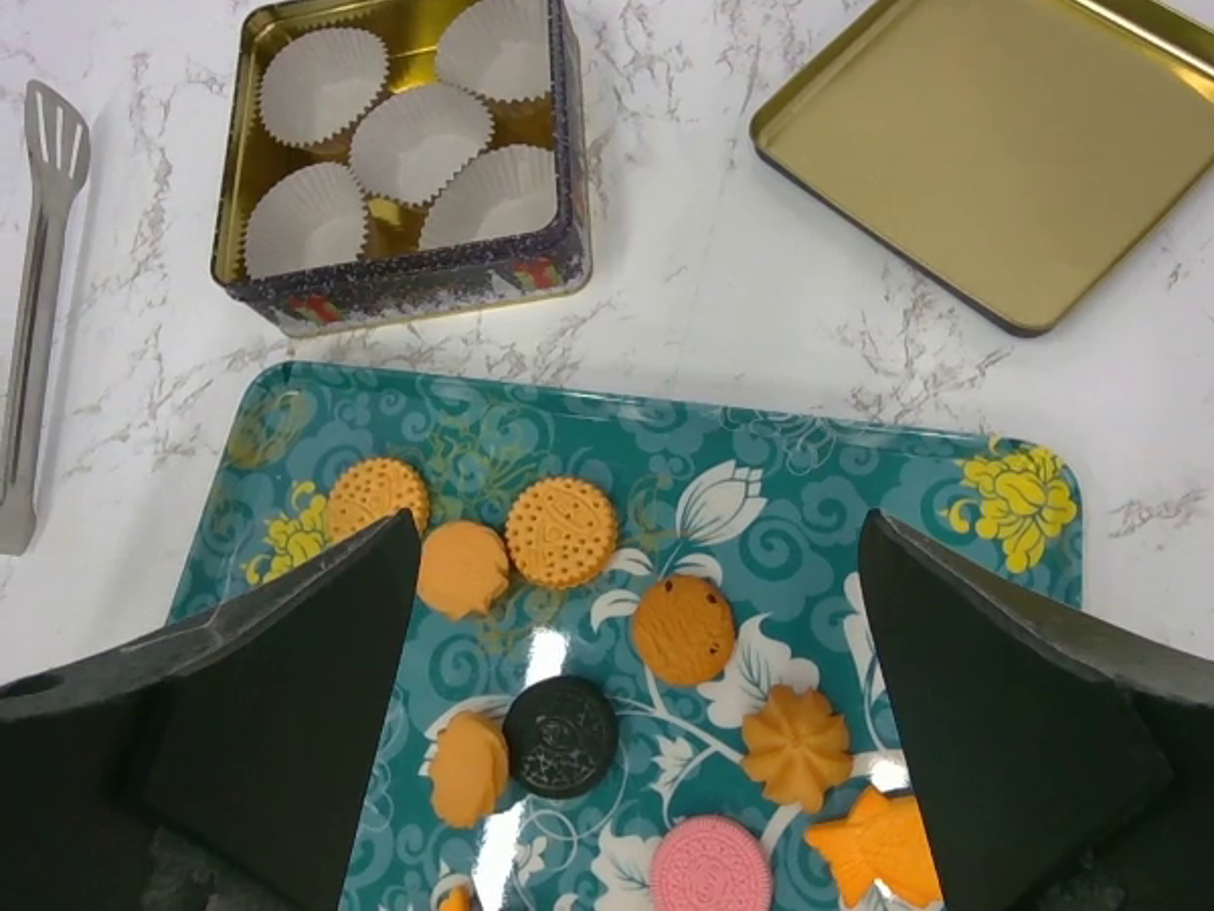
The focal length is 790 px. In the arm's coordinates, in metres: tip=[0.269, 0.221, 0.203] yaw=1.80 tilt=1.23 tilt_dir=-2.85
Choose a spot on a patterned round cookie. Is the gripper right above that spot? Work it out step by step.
Patterned round cookie: pixel (709, 865)
Where the gripper would land: (722, 634)
Error right in the image ~ -0.009 m
Error up in the image ~ -0.083 m
Image right, in the arm's axes = (cos(yaw), sin(yaw)) = (cos(1.80), sin(1.80)) = (-0.227, 0.974)
Image up, in the arm's axes = (-sin(yaw), cos(yaw)) = (-0.974, -0.227)
Move = error right * image right + error up * image up = -0.009 * (-0.227, 0.974) + (-0.083) * (-0.974, -0.227) = (0.083, 0.010) m
New position = tip + move = (0.269, 0.221) + (0.083, 0.010) = (0.352, 0.231) m
Length of the move = sqrt(0.083**2 + 0.010**2) = 0.084 m
Lined up (within 0.02 m)? 0.084 >= 0.02, so no
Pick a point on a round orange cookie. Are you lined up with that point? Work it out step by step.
Round orange cookie: pixel (680, 632)
Where the gripper would land: (722, 634)
Error right in the image ~ -0.017 m
Error up in the image ~ 0.001 m
Image right, in the arm's axes = (cos(yaw), sin(yaw)) = (cos(1.80), sin(1.80)) = (-0.227, 0.974)
Image up, in the arm's axes = (-sin(yaw), cos(yaw)) = (-0.974, -0.227)
Move = error right * image right + error up * image up = -0.017 * (-0.227, 0.974) + 0.001 * (-0.974, -0.227) = (0.003, -0.017) m
New position = tip + move = (0.269, 0.221) + (0.003, -0.017) = (0.272, 0.204) m
Length of the move = sqrt(0.003**2 + (-0.017)**2) = 0.017 m
Lined up (within 0.02 m)? 0.017 < 0.02, so yes
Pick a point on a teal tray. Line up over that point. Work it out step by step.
Teal tray: pixel (739, 497)
Where the gripper would land: (722, 634)
Error right in the image ~ 0.009 m
Error up in the image ~ 0.057 m
Image right, in the arm's axes = (cos(yaw), sin(yaw)) = (cos(1.80), sin(1.80)) = (-0.227, 0.974)
Image up, in the arm's axes = (-sin(yaw), cos(yaw)) = (-0.974, -0.227)
Move = error right * image right + error up * image up = 0.009 * (-0.227, 0.974) + 0.057 * (-0.974, -0.227) = (-0.058, -0.004) m
New position = tip + move = (0.269, 0.221) + (-0.058, -0.004) = (0.211, 0.217) m
Length of the move = sqrt((-0.058)**2 + (-0.004)**2) = 0.058 m
Lined up already (within 0.02 m)? 0.058 >= 0.02, so no
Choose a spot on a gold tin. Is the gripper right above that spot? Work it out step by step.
Gold tin: pixel (1014, 112)
Where the gripper would land: (722, 634)
Error right in the image ~ 0.150 m
Error up in the image ~ 0.238 m
Image right, in the arm's axes = (cos(yaw), sin(yaw)) = (cos(1.80), sin(1.80)) = (-0.227, 0.974)
Image up, in the arm's axes = (-sin(yaw), cos(yaw)) = (-0.974, -0.227)
Move = error right * image right + error up * image up = 0.150 * (-0.227, 0.974) + 0.238 * (-0.974, -0.227) = (-0.266, 0.092) m
New position = tip + move = (0.269, 0.221) + (-0.266, 0.092) = (0.003, 0.313) m
Length of the move = sqrt((-0.266)**2 + 0.092**2) = 0.281 m
Lined up (within 0.02 m)? 0.281 >= 0.02, so no
